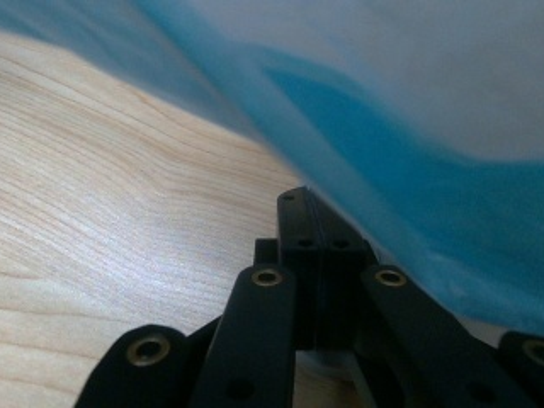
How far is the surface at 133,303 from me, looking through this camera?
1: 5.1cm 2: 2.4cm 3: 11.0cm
3: 11.0cm
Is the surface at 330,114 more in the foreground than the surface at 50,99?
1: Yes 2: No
1: Yes
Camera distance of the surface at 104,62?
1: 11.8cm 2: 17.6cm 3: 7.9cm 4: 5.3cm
2: 17.6cm
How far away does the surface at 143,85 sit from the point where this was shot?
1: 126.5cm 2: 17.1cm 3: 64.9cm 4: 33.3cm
2: 17.1cm
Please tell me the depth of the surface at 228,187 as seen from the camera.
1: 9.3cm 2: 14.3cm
2: 14.3cm
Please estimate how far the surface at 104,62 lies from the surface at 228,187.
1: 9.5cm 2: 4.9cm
1: 9.5cm
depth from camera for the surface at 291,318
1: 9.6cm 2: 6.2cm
2: 6.2cm
